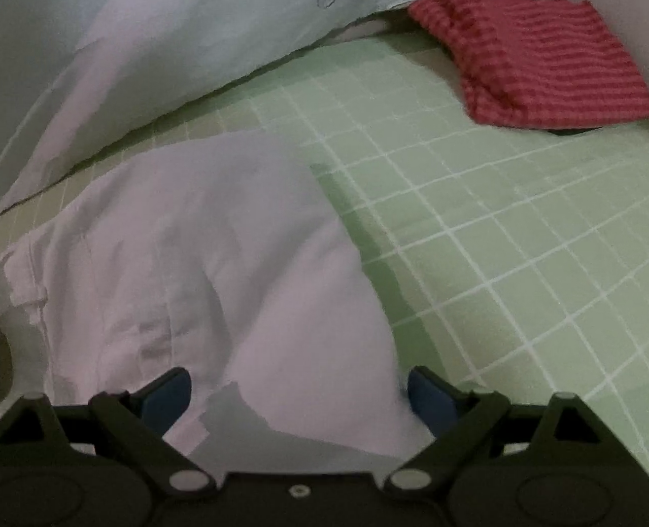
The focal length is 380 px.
Q1. Estimate the camera's range to the green grid mat at (523, 256).
A: 48.0 cm
B: 22.8 cm
C: 10.9 cm
A1. B

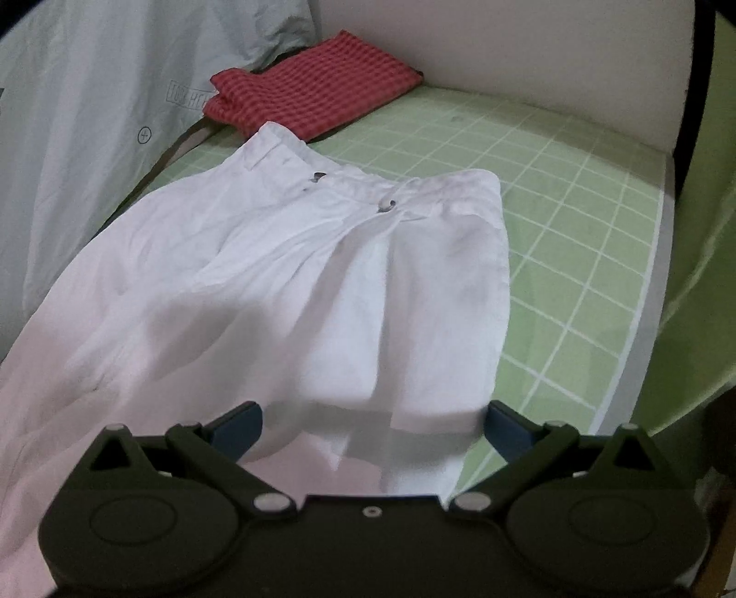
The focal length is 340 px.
Q2. Estimate the camera's range to pixel (448, 124).
A: 34.2 cm
B: 17.1 cm
A2. A

